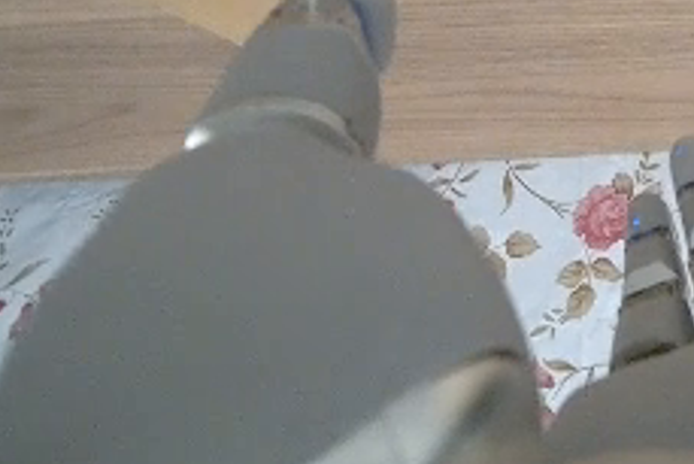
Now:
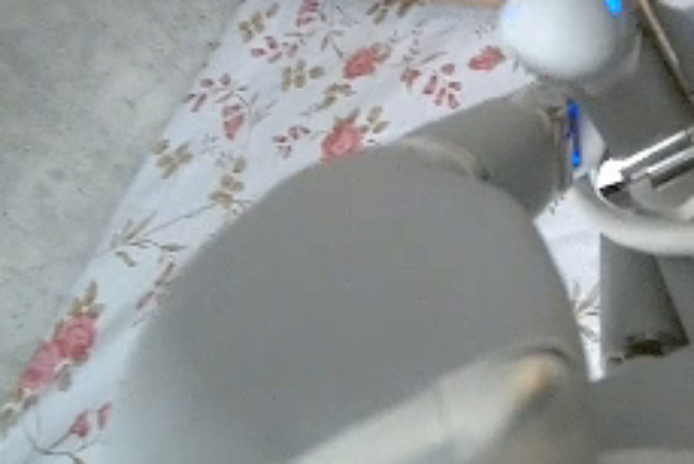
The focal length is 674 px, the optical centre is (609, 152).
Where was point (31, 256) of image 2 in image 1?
out of view
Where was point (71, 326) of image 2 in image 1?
out of view
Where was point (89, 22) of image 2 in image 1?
out of view
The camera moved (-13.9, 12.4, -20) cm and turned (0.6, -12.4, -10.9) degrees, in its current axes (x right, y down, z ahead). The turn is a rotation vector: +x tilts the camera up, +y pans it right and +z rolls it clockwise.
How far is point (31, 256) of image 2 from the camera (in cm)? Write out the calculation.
In image 1: out of view, so can't triangulate
Depth by eye ≈ 83.9 cm
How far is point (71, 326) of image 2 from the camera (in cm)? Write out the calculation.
In image 1: out of view, so can't triangulate
Depth by eye ≈ 76.0 cm
